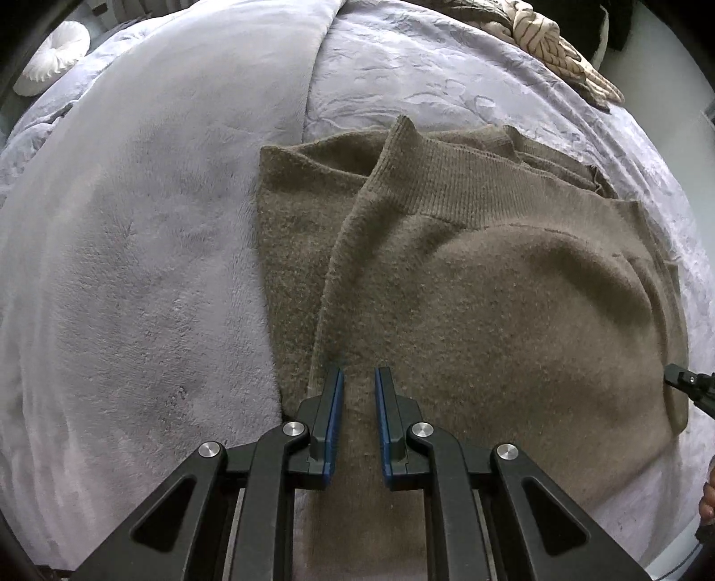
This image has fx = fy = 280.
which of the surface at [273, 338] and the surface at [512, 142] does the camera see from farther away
The surface at [512, 142].
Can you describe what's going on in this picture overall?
A knitted garment lies folded on a soft bed or similar padded surface, with a dark two-fingered gripper in front of it. Another gripper tip touches the garment at the right edge, where part of a hand is also visible. A few other items, including a round white object and a striped, ribbed textile, sit near the top.
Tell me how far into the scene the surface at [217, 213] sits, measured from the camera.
Roughly 0.136 m.
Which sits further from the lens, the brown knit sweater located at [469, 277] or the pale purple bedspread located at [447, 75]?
The pale purple bedspread.
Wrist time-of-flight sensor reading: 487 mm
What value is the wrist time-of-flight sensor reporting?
487 mm
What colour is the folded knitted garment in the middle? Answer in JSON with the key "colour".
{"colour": "brown"}
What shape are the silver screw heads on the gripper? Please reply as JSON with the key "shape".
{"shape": "round"}
